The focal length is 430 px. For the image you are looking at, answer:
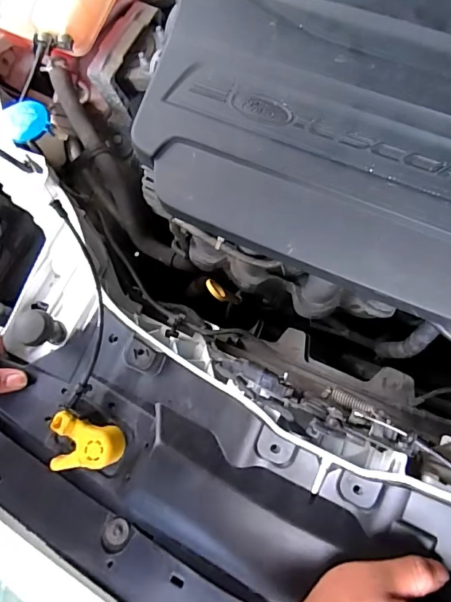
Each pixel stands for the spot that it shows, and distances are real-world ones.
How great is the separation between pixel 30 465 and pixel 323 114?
462 millimetres

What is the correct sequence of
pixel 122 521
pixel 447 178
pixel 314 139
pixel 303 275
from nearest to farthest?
pixel 447 178, pixel 314 139, pixel 122 521, pixel 303 275

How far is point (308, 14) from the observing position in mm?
415

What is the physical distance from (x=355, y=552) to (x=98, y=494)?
0.811 ft

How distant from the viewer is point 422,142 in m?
0.38

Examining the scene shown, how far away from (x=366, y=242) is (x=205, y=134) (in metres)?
0.20

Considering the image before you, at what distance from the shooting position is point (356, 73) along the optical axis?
39.6cm

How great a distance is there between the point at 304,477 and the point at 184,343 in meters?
0.20

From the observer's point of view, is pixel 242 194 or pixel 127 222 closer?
pixel 242 194

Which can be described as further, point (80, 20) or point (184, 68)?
point (80, 20)

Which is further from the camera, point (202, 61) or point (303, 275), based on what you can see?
point (303, 275)

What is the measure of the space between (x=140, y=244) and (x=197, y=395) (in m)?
0.32

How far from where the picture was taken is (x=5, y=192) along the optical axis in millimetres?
607

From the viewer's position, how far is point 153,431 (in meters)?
0.46

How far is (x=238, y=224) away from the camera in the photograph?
43.5 centimetres

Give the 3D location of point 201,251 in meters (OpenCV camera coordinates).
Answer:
(-0.028, -0.070, 0.583)

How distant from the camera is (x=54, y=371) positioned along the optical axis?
1.661 ft

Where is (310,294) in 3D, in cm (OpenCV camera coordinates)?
(11.0, -1.2, 54.1)

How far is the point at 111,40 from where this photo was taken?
2.072ft

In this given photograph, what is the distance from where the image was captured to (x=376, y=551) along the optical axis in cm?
38.6

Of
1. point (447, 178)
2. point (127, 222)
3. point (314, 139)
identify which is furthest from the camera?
point (127, 222)

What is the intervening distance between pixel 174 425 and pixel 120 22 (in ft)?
1.92

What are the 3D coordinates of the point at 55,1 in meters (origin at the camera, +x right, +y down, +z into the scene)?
(-0.225, -0.406, 0.571)
